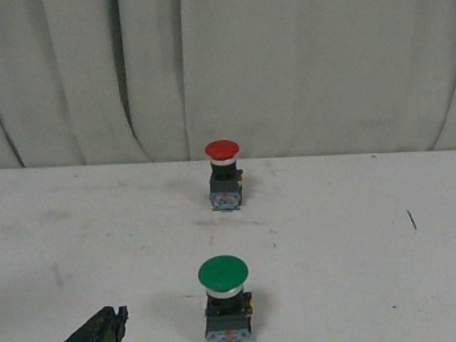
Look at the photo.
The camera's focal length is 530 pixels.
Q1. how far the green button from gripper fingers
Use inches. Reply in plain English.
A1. That's about 11.8 in.

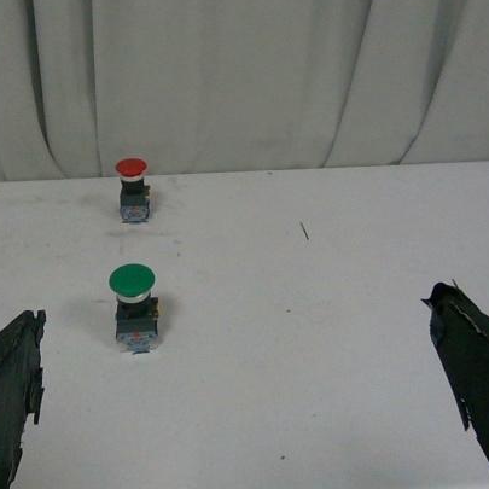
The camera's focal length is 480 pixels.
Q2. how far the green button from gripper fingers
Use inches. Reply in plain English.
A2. That's about 11.8 in.

